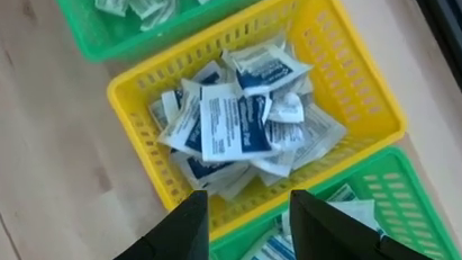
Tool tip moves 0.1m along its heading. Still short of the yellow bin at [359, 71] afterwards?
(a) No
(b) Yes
b

